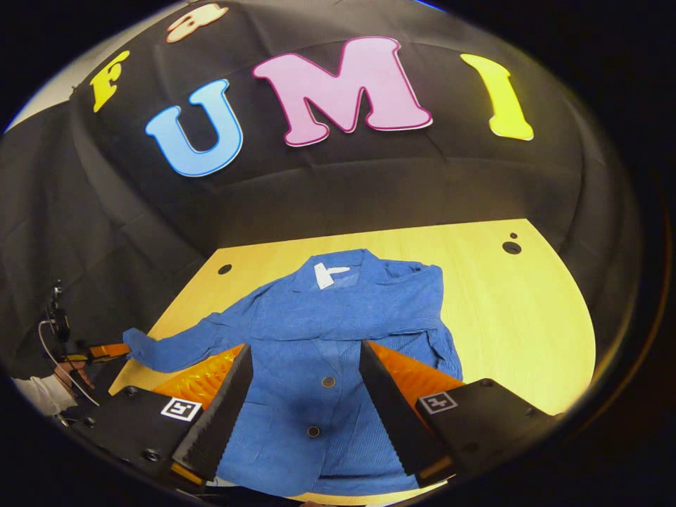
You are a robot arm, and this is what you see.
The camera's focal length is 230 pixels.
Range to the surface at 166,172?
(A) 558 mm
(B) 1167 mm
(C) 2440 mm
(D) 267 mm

A

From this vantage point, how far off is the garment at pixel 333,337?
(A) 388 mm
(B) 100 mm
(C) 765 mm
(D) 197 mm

A

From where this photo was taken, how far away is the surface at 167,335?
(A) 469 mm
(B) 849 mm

A

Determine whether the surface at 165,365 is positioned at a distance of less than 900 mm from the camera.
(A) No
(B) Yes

B

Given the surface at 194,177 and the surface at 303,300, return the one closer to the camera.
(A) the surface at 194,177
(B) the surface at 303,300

B

